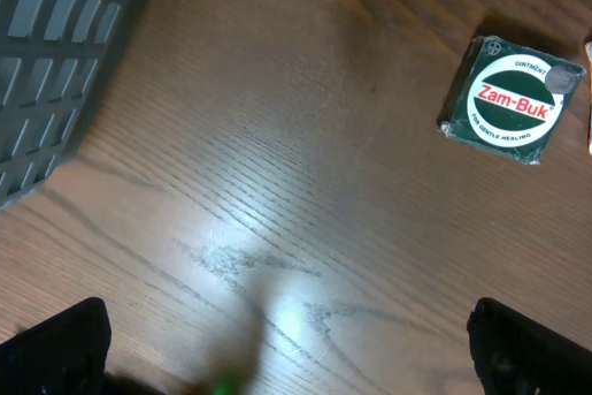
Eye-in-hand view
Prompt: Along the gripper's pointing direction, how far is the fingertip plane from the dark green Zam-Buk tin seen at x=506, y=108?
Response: 158 mm

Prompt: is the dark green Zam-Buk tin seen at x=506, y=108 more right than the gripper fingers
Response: yes

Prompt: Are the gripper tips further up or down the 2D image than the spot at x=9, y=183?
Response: down

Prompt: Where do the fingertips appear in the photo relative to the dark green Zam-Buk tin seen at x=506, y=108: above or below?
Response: below

